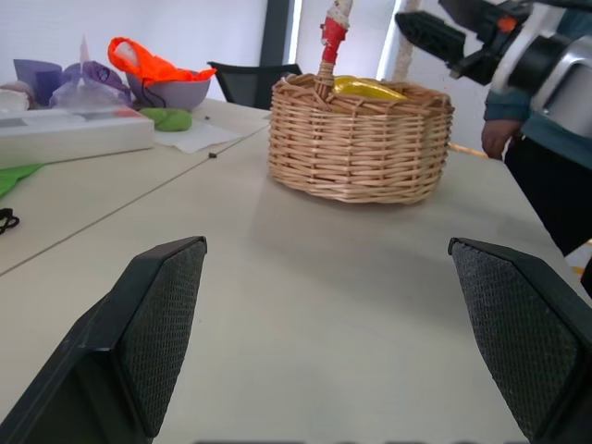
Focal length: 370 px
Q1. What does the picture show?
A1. A wicker basket holding something shiny and yellow sits on a pale table, with a white box and a bowl to the left and a robot arm and a person to the right.

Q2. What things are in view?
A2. Basket, table, white box, bowl, chair, robot arm, person, gripper fingers

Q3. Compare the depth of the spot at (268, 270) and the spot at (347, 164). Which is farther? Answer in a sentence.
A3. Of the spot at (268, 270) and the spot at (347, 164), the one farther from the camera is the spot at (347, 164).

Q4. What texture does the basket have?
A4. Woven

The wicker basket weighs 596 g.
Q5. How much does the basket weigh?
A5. The basket weighs 596 g.

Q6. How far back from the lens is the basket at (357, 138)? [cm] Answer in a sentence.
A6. Looking through the camera, the basket at (357, 138) is about 33.0 cm away.

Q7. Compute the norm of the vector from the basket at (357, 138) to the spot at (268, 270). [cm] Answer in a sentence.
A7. The real-world distance between the basket at (357, 138) and the spot at (268, 270) is approximately 15.0 cm.

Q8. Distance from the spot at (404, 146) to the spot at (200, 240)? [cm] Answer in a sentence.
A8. Between the spot at (200, 240) and the spot at (404, 146), the distance is 27.8 cm.

